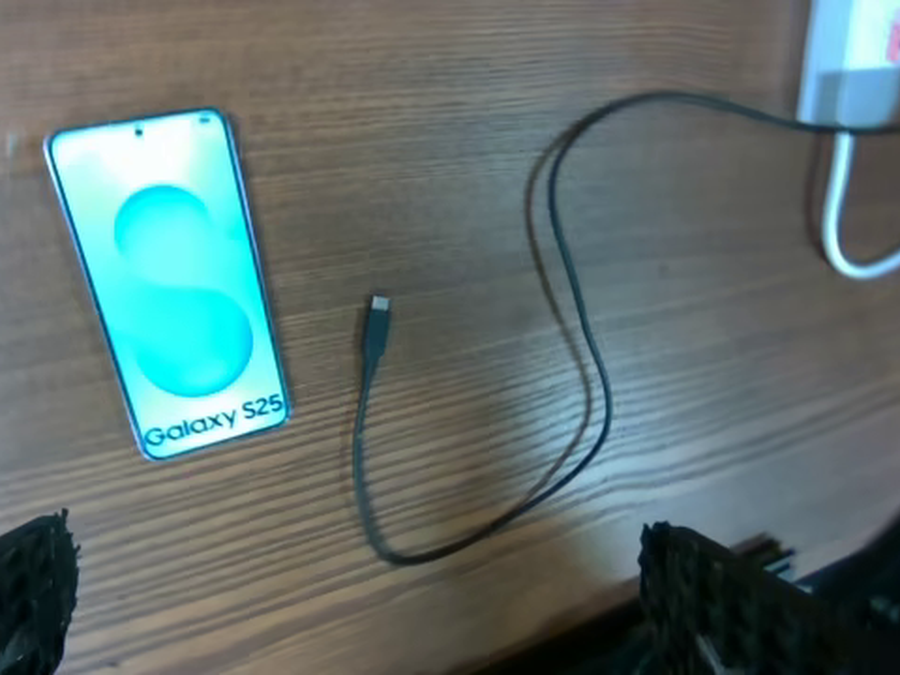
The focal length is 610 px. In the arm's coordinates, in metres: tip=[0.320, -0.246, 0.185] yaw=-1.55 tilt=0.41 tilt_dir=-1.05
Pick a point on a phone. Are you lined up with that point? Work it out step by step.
Phone: at (147, 171)
Where the gripper would land: (215, 309)
Error right in the image ~ -0.024 m
Error up in the image ~ 0.059 m
Image right, in the arm's axes = (cos(yaw), sin(yaw)) = (cos(-1.55), sin(-1.55)) = (0.021, -1.000)
Image up, in the arm's axes = (-sin(yaw), cos(yaw)) = (1.000, 0.021)
Move = error right * image right + error up * image up = -0.024 * (0.021, -1.000) + 0.059 * (1.000, 0.021) = (0.058, 0.025) m
Goal = tip + move = (0.320, -0.246) + (0.058, 0.025) = (0.378, -0.221) m
Distance to move = sqrt(0.058**2 + 0.025**2) = 0.063 m
Lined up (within 0.02 m)? 0.063 >= 0.02, so no
